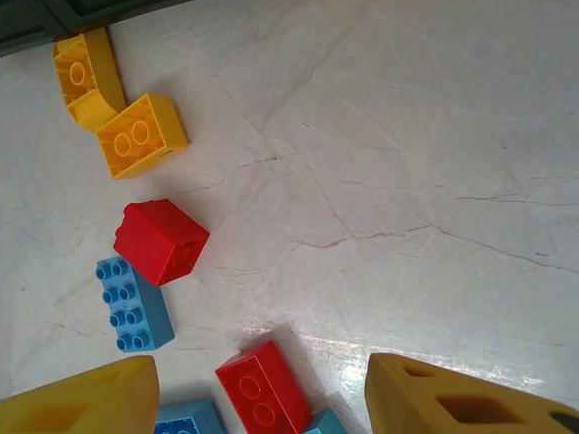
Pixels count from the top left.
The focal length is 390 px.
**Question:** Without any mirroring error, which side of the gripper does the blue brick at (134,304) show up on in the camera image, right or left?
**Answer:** left

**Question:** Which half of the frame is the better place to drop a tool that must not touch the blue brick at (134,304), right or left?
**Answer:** right

